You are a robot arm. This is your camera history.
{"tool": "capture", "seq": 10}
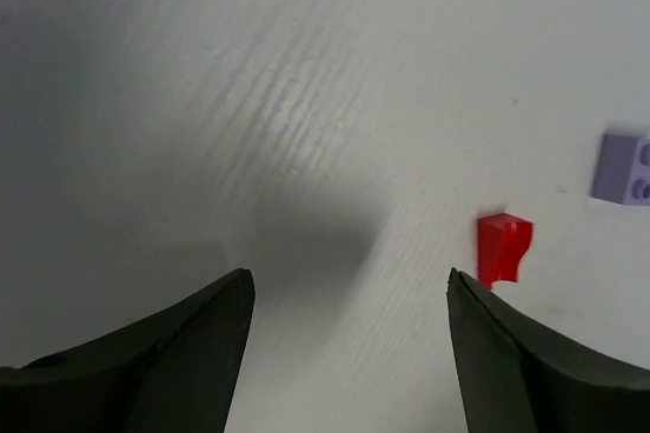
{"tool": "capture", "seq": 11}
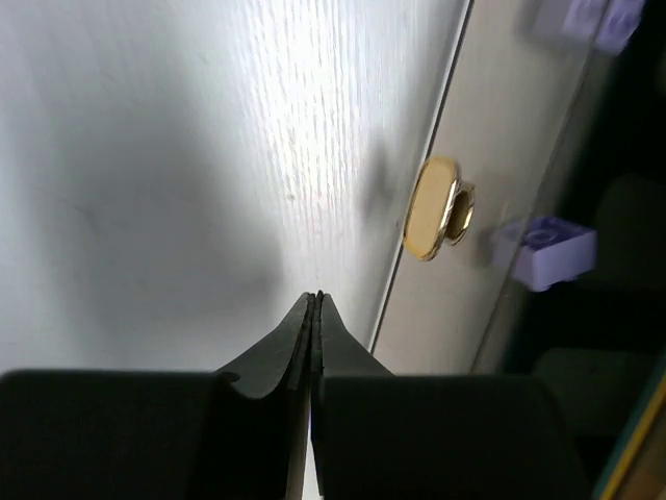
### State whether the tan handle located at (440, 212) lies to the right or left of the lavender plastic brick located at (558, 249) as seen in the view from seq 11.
Left.

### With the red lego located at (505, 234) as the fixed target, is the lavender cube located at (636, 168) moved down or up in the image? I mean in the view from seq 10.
Down.

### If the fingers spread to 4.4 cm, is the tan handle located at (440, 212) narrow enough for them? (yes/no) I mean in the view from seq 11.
Yes.

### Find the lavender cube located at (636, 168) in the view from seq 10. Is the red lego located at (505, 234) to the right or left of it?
Left.

